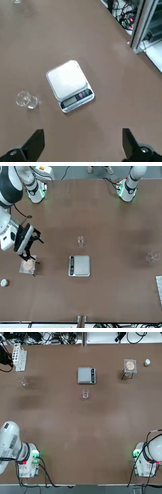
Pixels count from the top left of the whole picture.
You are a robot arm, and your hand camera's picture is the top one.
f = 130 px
1. Is the silver pan located at (69, 85) leftward or rightward of the gripper?
left
2. In gripper-forward terms, how far away is the silver pan located at (69, 85) from the tips? Spell it out.
forty centimetres
